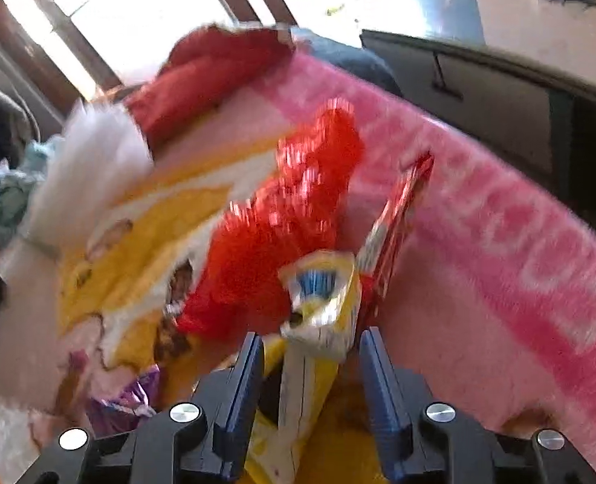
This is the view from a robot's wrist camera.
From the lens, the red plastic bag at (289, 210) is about 199 mm away.
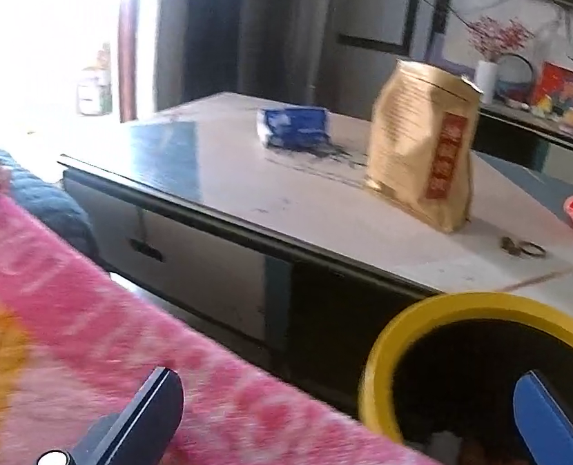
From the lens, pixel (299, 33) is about 1982 mm away.
